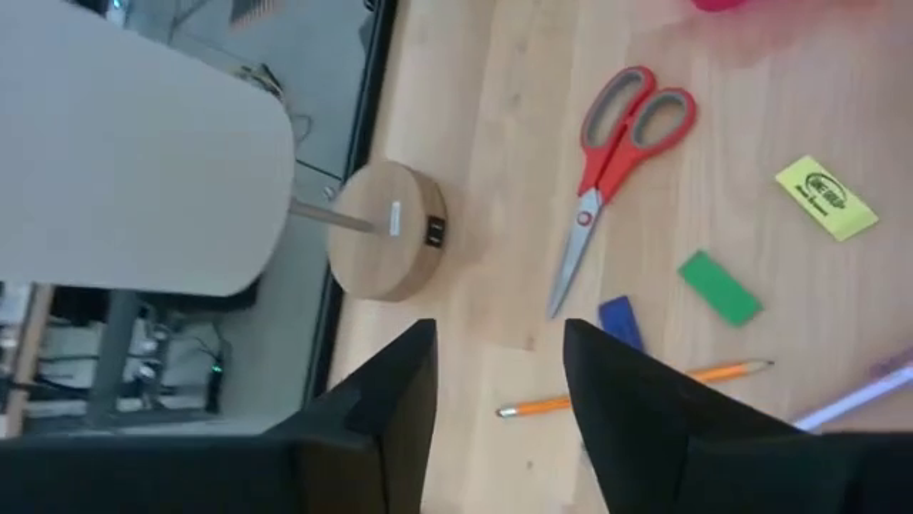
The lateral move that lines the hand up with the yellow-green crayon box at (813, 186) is 184 millimeters right.
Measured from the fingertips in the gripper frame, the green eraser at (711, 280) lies 141 millimeters right, 50 millimeters down and 161 millimeters forward.
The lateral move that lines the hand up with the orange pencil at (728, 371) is 144 millimeters right.
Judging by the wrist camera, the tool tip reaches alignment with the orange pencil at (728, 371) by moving down.
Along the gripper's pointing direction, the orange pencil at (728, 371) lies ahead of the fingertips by 131 millimeters.
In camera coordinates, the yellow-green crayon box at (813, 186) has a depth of 252 millimeters.
